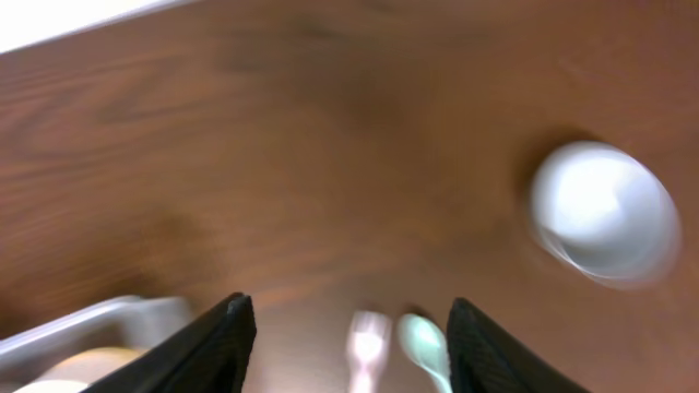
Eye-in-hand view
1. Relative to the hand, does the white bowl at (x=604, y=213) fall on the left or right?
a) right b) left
a) right
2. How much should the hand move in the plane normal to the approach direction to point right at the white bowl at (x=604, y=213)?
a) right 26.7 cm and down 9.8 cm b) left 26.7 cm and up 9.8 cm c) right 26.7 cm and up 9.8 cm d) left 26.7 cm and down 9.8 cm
a) right 26.7 cm and down 9.8 cm
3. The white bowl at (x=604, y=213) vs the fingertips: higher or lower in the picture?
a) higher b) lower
a) higher
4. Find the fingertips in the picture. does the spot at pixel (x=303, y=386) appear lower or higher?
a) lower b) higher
a) lower
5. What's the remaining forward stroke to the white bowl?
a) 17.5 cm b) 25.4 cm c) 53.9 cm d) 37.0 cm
b) 25.4 cm
